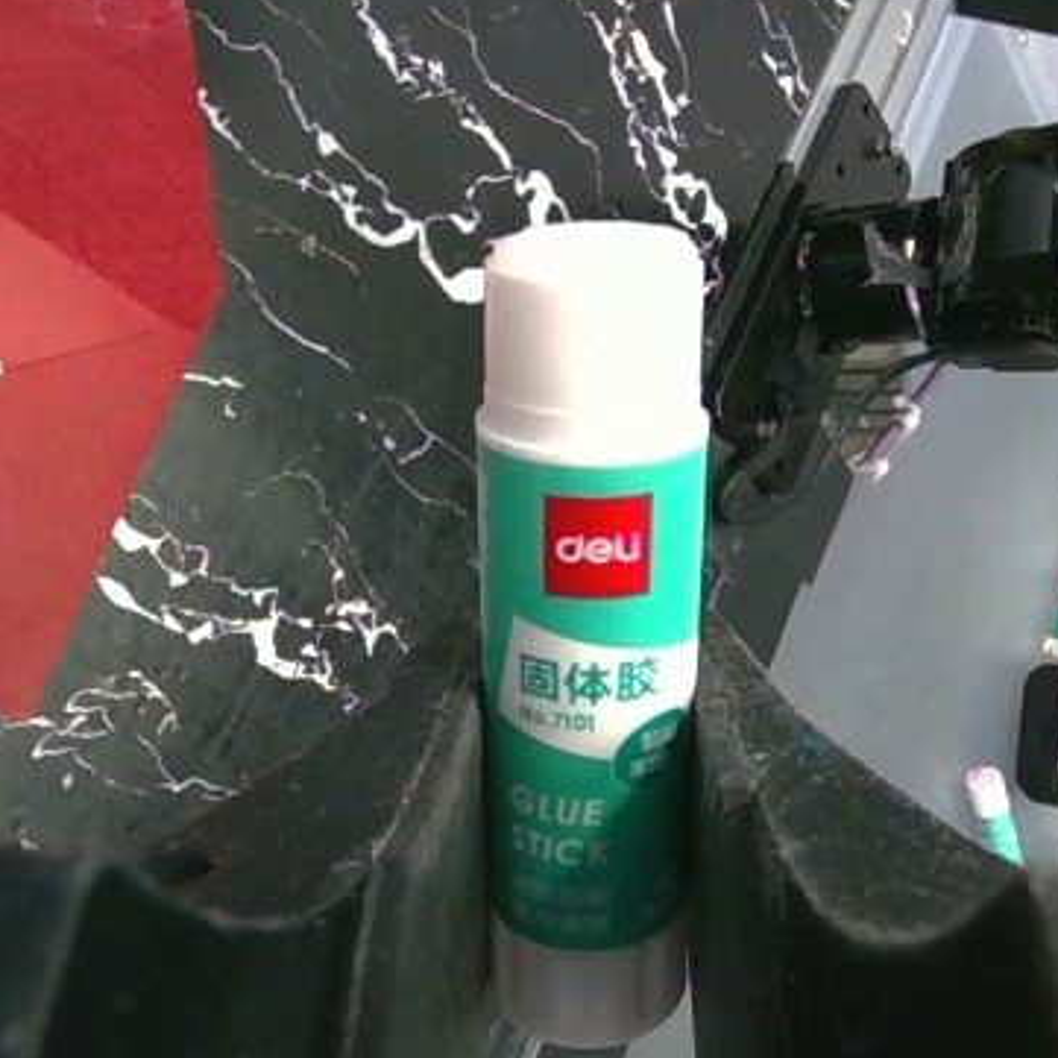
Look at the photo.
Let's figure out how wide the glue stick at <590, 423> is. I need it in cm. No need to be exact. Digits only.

2

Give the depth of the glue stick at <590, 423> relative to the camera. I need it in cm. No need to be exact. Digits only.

10

